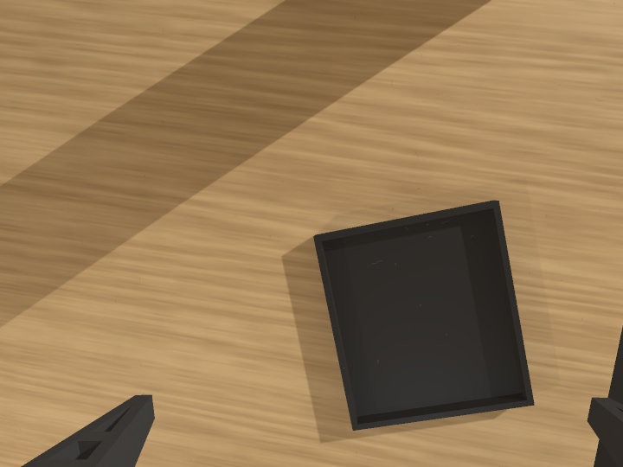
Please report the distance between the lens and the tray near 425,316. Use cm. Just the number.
38.3

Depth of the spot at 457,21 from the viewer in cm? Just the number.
36.2

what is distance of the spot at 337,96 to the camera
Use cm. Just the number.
37.7

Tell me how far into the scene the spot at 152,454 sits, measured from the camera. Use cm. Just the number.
42.4

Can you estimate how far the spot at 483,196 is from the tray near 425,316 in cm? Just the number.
11.4

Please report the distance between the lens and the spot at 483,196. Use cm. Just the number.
37.2

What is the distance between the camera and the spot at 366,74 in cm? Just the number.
37.3

